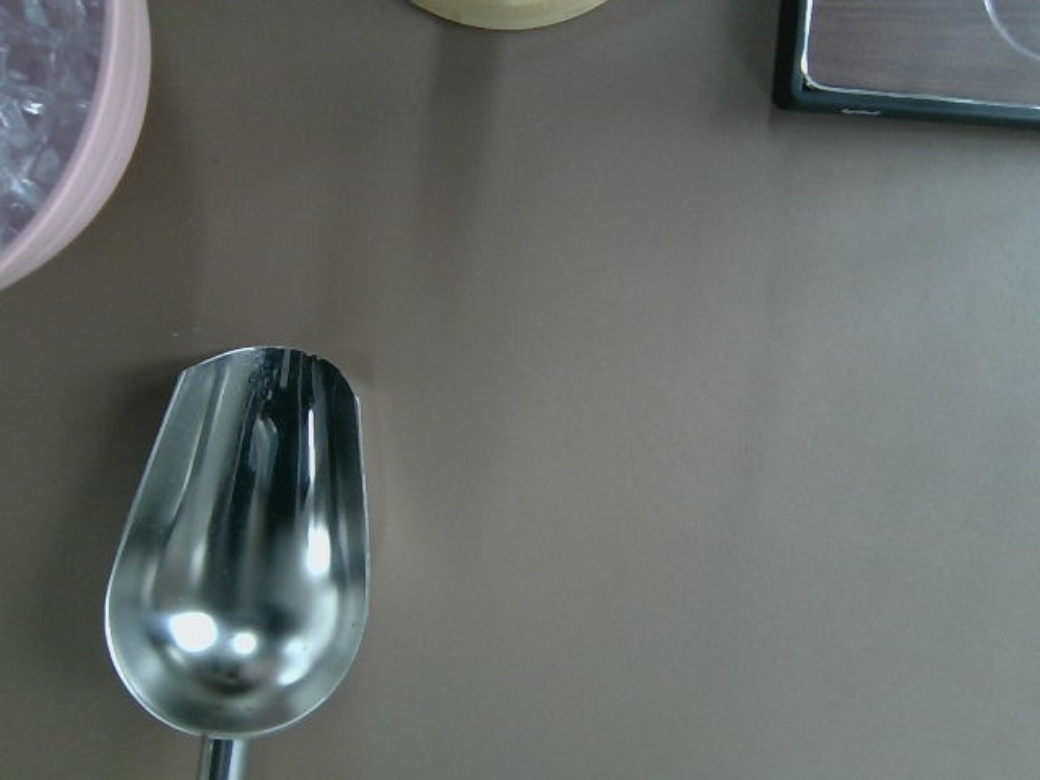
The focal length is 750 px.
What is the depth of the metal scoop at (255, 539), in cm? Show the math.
True span ≈ 14.8 cm
Edges: (198, 736), (310, 355)
Apparent span = √((310 - 198)² + (736 - 355)²) = 397 px
Depth = focal length · true span / apparent span = 750 · 14.8 / 397 = 28.0 cm
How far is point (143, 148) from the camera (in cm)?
29.9
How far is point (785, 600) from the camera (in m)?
0.34
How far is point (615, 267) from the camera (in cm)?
31.7
